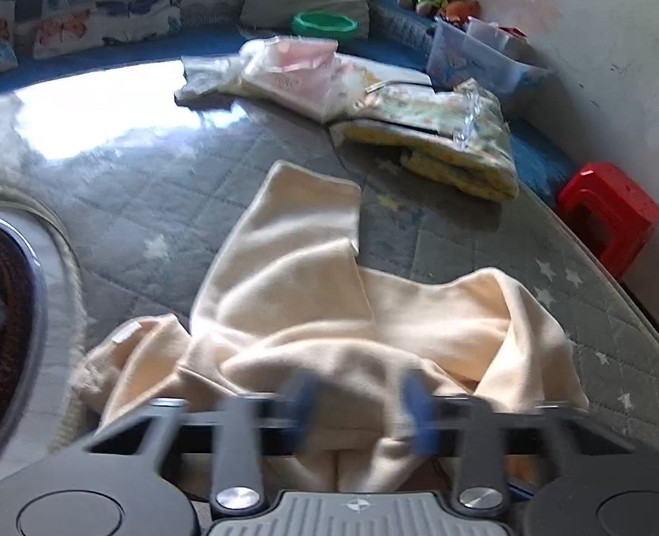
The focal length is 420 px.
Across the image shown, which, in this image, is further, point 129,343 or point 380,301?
point 380,301

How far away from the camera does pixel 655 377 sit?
288mm

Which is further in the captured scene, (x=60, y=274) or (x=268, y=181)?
(x=268, y=181)

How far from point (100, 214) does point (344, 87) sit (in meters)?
0.276

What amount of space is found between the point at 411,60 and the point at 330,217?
154.3cm

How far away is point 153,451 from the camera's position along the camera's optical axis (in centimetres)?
7.1

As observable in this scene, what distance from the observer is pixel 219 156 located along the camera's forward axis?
13.85 inches

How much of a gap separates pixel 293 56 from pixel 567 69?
1.375 meters

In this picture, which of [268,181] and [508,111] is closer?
[268,181]

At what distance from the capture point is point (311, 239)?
0.954ft

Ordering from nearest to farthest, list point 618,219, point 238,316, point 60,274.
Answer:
point 238,316, point 60,274, point 618,219

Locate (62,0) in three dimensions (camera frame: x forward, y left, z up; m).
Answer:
(1.086, 1.041, 1.016)

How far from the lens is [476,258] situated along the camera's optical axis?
1.100 feet

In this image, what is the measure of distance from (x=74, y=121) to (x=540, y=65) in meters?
1.620

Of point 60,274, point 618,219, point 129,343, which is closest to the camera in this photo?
point 129,343

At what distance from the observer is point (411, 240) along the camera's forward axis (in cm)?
33.1

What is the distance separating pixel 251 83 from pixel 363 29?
1.544 m

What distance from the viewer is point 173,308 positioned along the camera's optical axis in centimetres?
24.0

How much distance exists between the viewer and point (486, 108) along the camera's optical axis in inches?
18.23

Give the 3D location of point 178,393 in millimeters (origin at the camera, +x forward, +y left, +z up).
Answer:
(161, 64, -52)

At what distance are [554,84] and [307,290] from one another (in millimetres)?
1595

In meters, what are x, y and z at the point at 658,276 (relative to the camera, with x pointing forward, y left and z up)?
(1.164, -1.190, -0.024)

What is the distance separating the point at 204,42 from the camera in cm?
135.7
